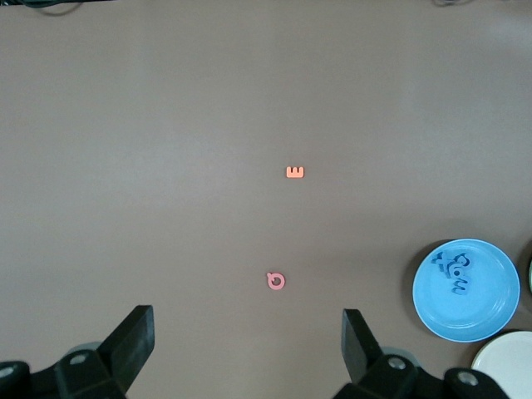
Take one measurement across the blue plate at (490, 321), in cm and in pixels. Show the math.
True size ≈ 19.8 cm
Opposite edges: (466, 238), (466, 342)
Apparent size = 342 - 238 = 104 px
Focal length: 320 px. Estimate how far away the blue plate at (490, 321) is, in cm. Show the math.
Depth = focal length × true size / apparent size = 320 × 19.8 / 104 = 60.9 cm
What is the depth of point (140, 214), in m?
0.635
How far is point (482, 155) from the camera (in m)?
0.610
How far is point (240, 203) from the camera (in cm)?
62.8
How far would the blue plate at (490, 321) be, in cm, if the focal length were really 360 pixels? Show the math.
Depth = focal length × true size / apparent size = 360 × 19.8 / 104 = 68.5 cm
